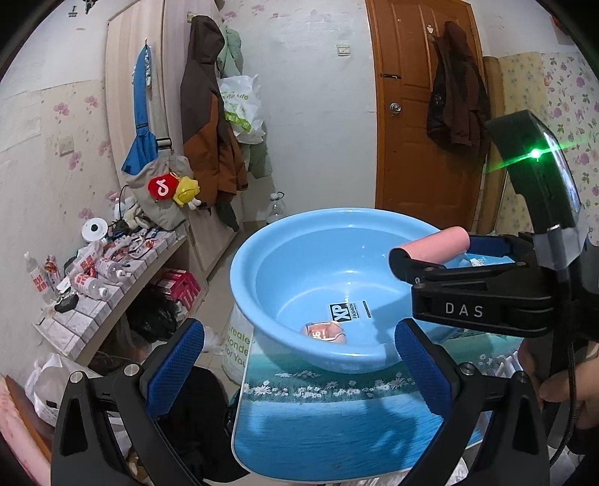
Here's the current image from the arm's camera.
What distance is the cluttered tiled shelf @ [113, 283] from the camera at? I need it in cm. 57 centimeters
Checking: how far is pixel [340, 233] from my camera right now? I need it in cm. 34 centimeters
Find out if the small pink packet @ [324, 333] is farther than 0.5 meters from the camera No
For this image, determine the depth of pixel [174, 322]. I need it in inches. 34 inches
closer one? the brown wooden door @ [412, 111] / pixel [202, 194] Pixel [202, 194]
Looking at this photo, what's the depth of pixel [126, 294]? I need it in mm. 600 millimeters
